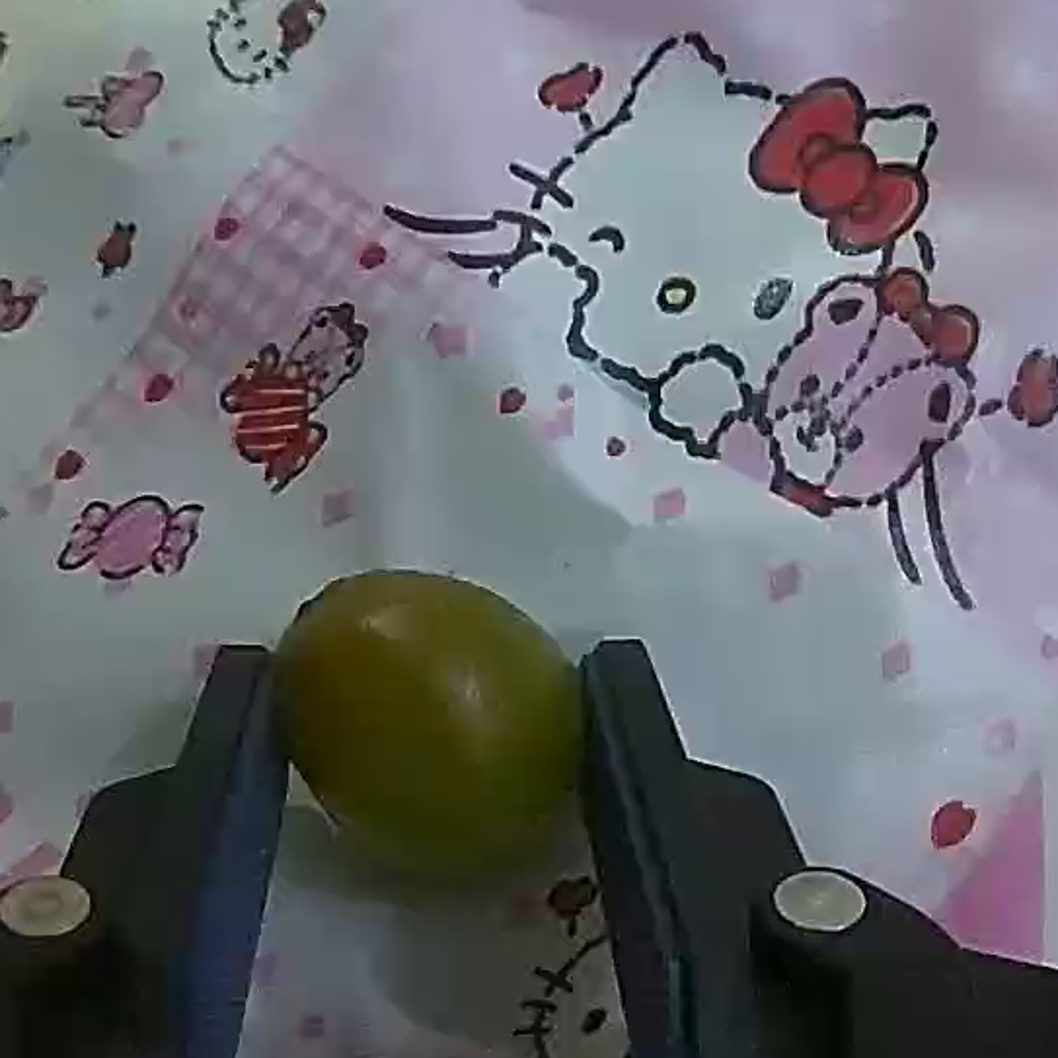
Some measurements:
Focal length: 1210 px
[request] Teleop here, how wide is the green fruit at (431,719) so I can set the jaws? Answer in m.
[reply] The span of the green fruit at (431,719) from edge to edge is 0.032 metres.
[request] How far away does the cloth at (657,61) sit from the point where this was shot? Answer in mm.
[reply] The distance between the lens and the cloth at (657,61) is 152 millimetres.
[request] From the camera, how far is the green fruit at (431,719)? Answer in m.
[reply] The camera is separated from the green fruit at (431,719) by 0.108 metres.
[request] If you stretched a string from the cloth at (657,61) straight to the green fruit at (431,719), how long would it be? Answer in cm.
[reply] The distance of the cloth at (657,61) from the green fruit at (431,719) is about 9.0 centimetres.
